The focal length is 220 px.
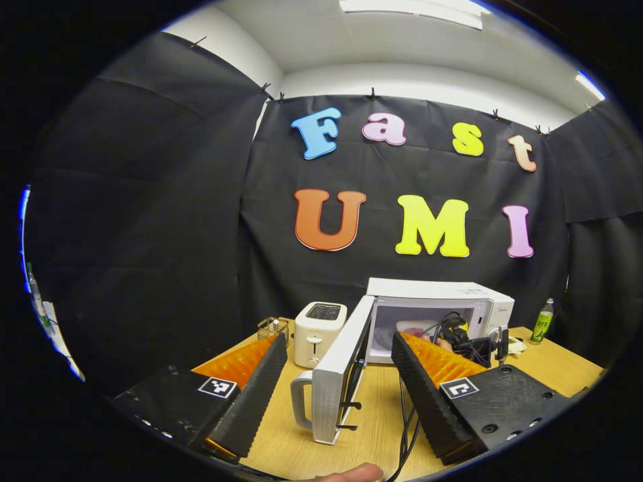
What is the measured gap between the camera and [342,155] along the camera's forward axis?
91.6cm

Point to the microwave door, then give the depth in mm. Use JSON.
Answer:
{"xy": [339, 375], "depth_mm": 155}

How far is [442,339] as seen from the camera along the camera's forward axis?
0.311m

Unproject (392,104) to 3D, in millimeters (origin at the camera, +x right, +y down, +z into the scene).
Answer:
(351, -839, 877)

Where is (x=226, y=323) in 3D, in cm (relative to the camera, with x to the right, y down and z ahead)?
(-45.0, 42.0, 85.1)

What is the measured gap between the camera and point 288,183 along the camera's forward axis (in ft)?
3.081

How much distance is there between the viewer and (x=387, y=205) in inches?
33.65

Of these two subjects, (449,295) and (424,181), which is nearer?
(449,295)

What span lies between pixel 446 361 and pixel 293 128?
116.3 centimetres

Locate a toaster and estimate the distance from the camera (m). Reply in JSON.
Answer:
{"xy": [319, 324], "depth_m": 0.455}

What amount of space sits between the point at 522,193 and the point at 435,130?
1.897 ft

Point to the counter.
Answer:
(376, 429)

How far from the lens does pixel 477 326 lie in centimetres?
38.6

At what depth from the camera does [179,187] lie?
2.161 feet

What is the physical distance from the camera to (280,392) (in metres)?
0.343

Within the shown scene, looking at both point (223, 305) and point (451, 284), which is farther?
point (223, 305)

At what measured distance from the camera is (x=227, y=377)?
0.081 meters

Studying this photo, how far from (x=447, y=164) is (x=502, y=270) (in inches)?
24.01

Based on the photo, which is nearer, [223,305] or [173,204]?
[173,204]

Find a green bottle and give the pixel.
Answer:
[544, 320]

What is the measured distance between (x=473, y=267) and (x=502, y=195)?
1.409 feet
